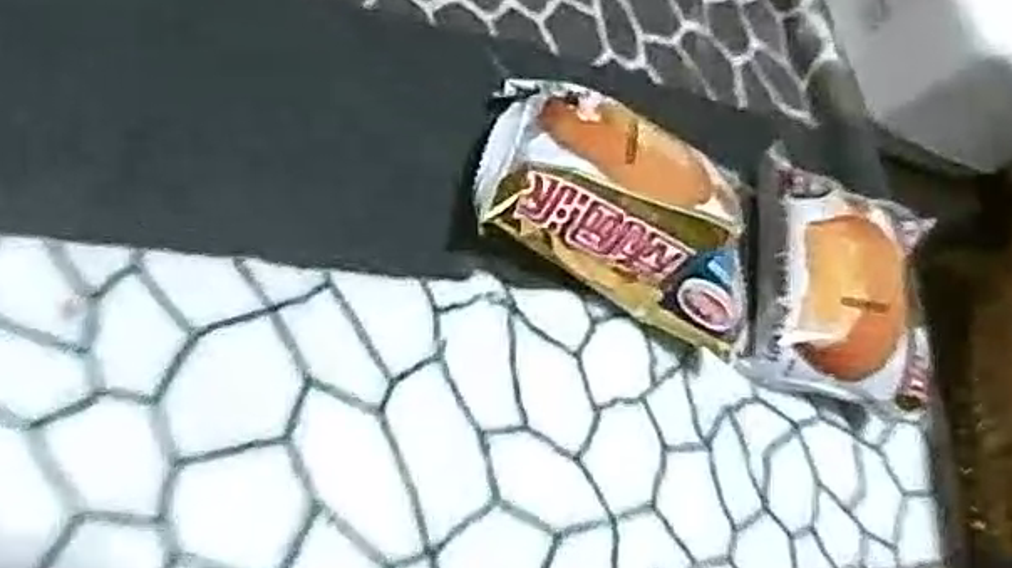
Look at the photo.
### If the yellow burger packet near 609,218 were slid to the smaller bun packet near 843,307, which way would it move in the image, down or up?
Down.

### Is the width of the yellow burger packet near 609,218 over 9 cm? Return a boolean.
False

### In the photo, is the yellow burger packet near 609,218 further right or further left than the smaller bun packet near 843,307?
Left.

